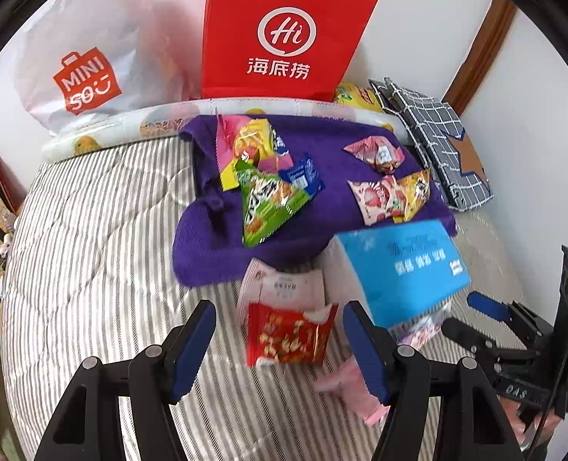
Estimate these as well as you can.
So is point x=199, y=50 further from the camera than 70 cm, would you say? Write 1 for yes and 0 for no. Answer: 0
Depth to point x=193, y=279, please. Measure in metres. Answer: 0.183 m
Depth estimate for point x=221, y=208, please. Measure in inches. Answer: 8.2 in
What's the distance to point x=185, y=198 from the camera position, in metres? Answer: 0.240 m
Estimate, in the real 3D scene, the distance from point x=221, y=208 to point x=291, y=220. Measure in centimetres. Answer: 7.5 cm
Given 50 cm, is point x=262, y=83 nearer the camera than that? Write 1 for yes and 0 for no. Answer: 1
